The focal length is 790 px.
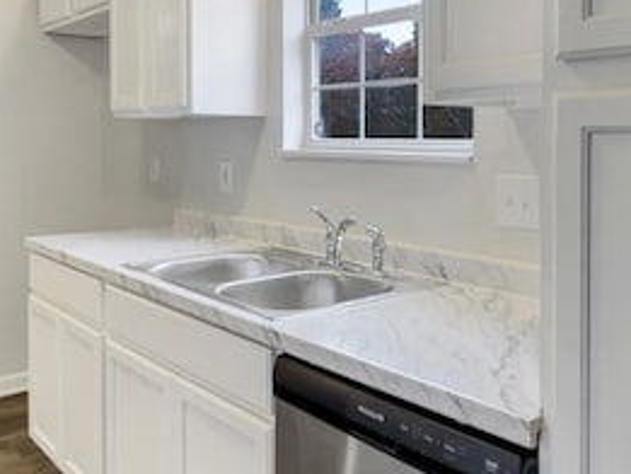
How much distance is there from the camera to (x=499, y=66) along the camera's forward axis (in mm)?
1570

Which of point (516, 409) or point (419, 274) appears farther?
point (419, 274)

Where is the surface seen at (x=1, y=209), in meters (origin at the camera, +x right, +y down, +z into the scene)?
(-1.56, -0.12, 4.09)

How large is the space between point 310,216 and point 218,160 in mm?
703

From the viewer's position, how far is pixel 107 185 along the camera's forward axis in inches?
171

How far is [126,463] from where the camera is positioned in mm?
2314

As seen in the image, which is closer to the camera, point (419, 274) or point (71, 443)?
point (419, 274)

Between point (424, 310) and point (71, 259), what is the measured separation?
139cm

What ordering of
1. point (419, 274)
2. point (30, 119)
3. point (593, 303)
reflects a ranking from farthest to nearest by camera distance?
point (30, 119), point (419, 274), point (593, 303)

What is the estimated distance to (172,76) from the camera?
115 inches

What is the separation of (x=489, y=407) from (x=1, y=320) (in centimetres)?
356

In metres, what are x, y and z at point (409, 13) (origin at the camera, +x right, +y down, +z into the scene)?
(0.29, -0.66, 2.45)

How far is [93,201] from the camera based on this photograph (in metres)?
4.35

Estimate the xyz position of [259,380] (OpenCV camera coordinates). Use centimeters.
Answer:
(-11, 31, 165)

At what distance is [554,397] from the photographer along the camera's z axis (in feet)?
3.21

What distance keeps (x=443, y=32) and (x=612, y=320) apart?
95cm

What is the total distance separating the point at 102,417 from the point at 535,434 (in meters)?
1.76

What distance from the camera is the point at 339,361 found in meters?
1.39

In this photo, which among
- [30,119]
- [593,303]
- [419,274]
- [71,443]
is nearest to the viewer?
[593,303]

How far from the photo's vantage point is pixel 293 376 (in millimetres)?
1513

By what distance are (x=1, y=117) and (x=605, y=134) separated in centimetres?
368

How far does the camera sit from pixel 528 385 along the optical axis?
3.87 ft
